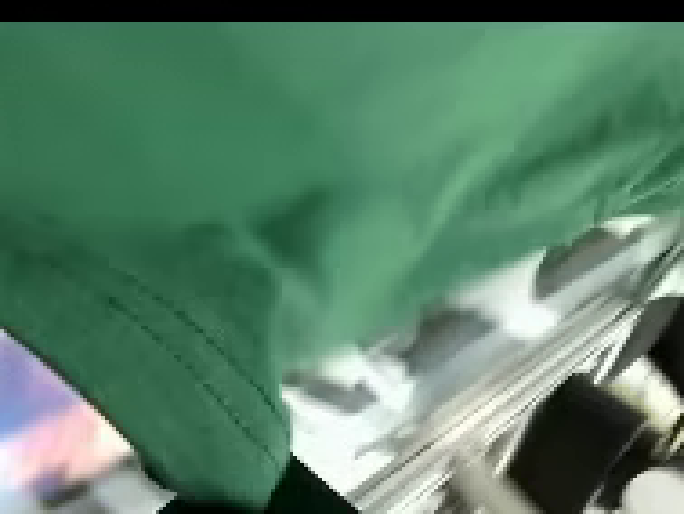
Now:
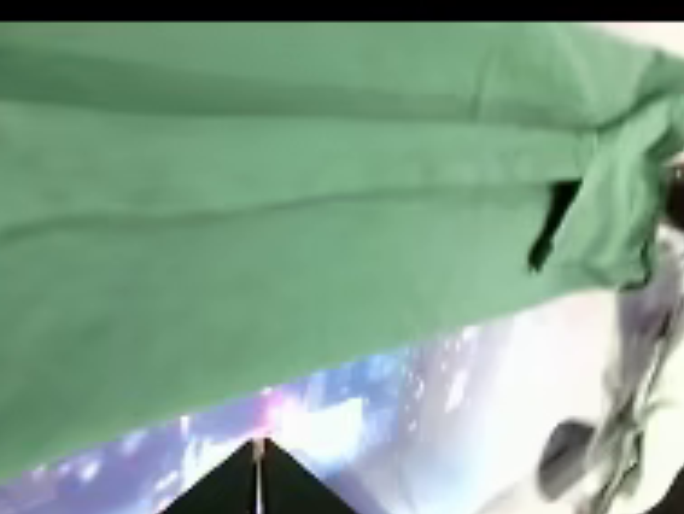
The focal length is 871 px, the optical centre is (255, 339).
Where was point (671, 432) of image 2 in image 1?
out of view
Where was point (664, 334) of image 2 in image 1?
out of view
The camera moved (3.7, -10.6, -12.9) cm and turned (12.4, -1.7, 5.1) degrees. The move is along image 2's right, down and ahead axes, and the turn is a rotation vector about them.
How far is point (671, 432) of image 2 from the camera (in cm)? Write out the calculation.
Same point in image 1: out of view, so can't triangulate
Depth ≈ 96.4 cm
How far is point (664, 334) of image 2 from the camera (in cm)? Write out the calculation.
Same point in image 1: out of view, so can't triangulate
Depth ≈ 92.6 cm
